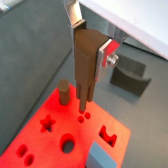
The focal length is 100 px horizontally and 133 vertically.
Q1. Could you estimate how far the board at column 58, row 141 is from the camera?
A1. About 0.250 m

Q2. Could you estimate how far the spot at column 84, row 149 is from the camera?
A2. About 0.243 m

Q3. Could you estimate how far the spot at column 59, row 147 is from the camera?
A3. About 0.244 m

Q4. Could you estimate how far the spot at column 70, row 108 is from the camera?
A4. About 0.294 m

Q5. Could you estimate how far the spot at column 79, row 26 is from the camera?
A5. About 0.132 m

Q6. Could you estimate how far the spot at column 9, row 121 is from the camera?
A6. About 0.290 m

